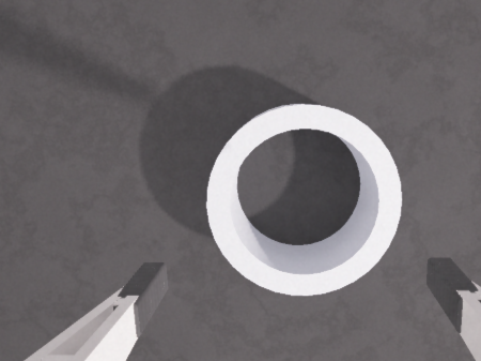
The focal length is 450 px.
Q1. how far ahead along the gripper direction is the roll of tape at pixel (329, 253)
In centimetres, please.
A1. 10.3 cm

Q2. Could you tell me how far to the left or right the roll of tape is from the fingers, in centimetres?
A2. right by 2.0 cm

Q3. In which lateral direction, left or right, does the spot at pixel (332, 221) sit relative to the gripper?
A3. right

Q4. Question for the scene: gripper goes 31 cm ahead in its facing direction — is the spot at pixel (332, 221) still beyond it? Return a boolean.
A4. false

